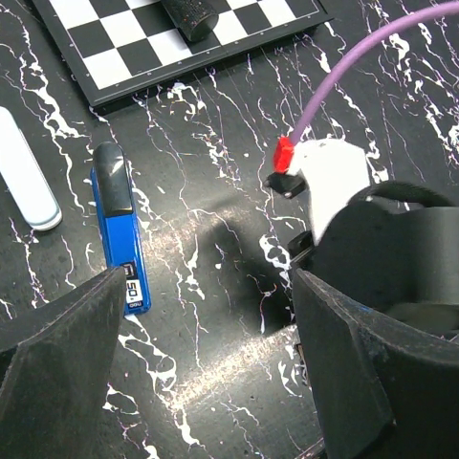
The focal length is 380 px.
| the checkerboard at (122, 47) from gripper fingertips (cm) | 32 |
